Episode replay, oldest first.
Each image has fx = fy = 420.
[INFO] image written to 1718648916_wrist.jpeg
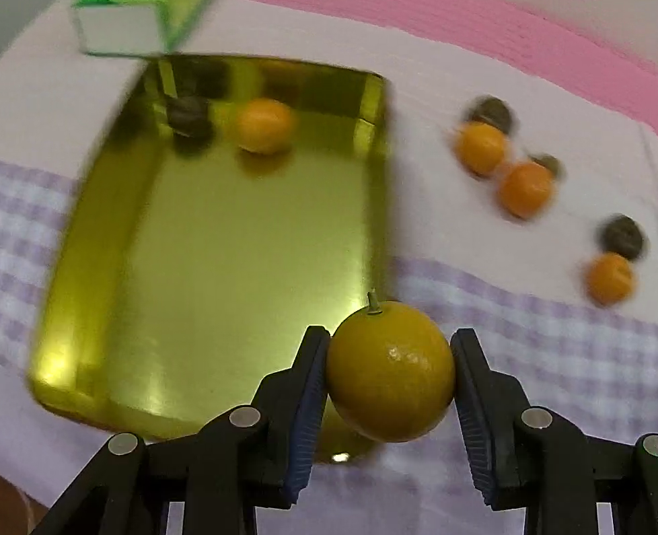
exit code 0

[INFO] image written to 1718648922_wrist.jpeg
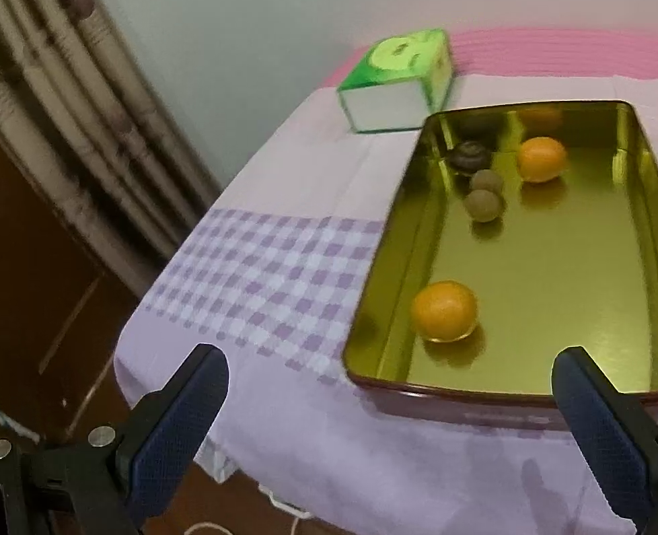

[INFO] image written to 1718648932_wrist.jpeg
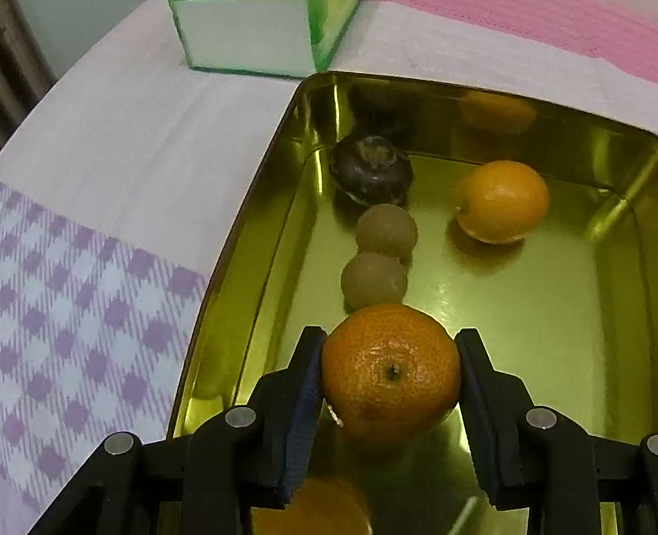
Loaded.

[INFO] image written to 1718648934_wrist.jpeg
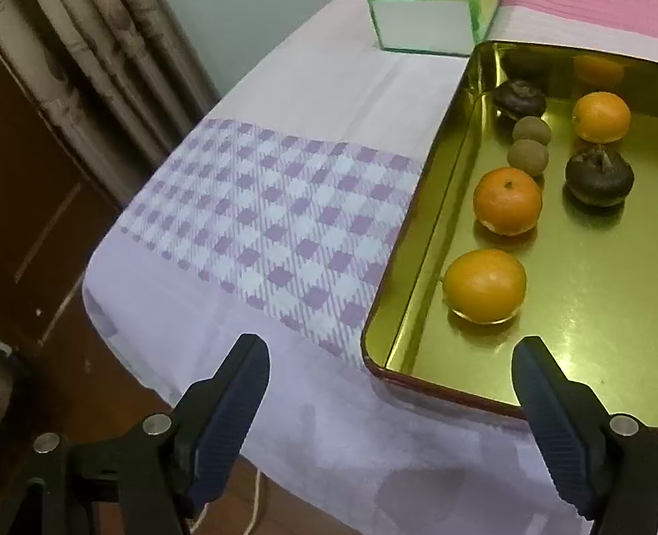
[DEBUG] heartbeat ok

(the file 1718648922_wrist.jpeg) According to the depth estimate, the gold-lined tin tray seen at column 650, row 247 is 21.0 centimetres from the camera.
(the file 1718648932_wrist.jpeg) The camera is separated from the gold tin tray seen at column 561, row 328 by 15.3 centimetres.
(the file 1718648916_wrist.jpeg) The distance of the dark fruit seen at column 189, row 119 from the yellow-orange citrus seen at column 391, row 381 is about 23.4 centimetres.
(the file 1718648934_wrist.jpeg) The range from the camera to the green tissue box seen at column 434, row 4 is 28.3 centimetres.
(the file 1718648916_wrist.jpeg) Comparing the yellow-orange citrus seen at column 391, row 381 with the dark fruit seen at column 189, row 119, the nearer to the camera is the yellow-orange citrus.
